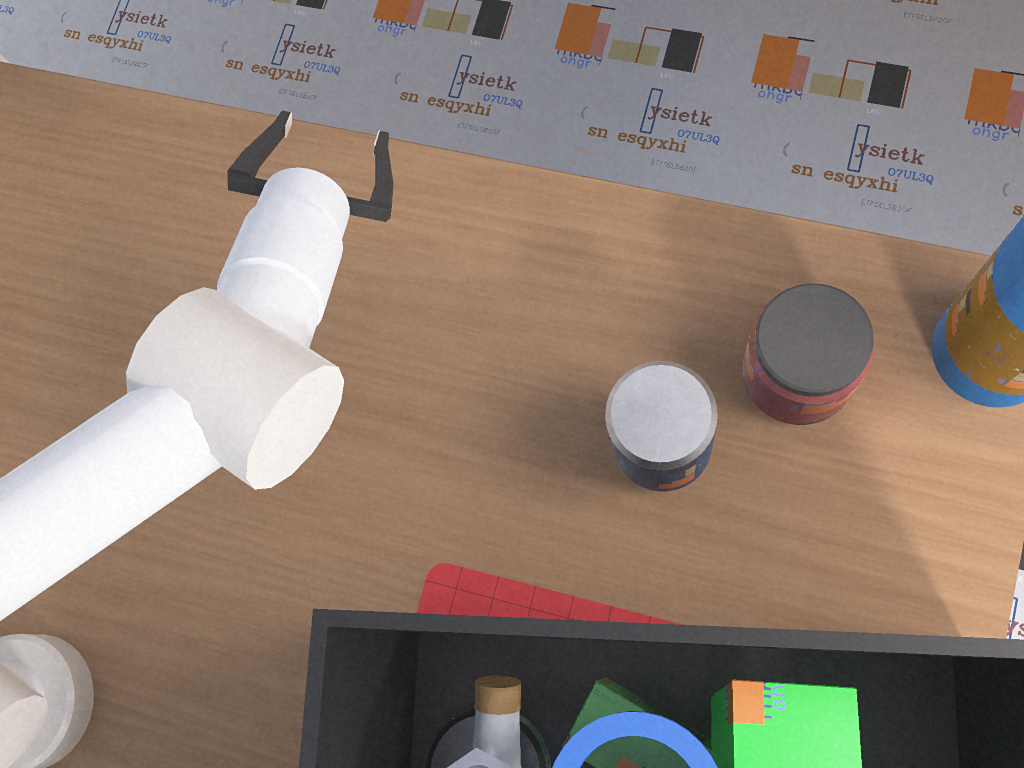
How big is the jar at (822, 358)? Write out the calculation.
True size ≈ 8.0 cm
Endpoints: (749, 334), (866, 373)
Size in pixels = sqrt((866 - 749)^2 + (373 - 334)^2) = 123 px
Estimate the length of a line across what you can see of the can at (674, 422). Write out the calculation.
True size ≈ 7.1 cm
Endpoints: (610, 439), (716, 412)
Size in pixels = sqrt((716 - 610)^2 + (439 - 412)^2) = 109 px
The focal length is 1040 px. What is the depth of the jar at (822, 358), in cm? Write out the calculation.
Distance = focal length * true size / size in pixels = 1040 * 8.0 / 123 = 67.6 cm
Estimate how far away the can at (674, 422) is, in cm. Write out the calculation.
Distance = focal length * true size / size in pixels = 1040 * 7.1 / 109 = 67.7 cm
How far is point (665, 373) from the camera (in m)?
0.695
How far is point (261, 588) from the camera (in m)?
0.814
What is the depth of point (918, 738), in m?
0.715
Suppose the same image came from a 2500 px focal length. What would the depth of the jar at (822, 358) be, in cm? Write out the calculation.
Distance = focal length * true size / size in pixels = 2500 * 8.0 / 123 = 162.6 cm
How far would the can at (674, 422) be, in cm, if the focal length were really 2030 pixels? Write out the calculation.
Distance = focal length * true size / size in pixels = 2030 * 7.1 / 109 = 132.2 cm
